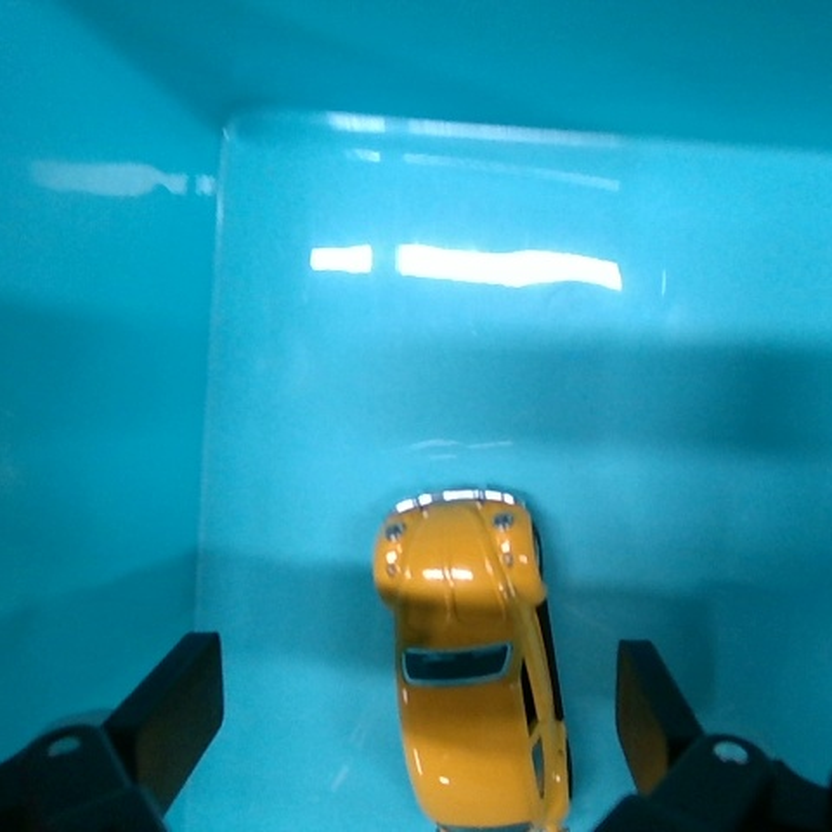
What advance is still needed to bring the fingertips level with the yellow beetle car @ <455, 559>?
That'd be 1 inch.
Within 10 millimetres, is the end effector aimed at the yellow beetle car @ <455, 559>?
nope
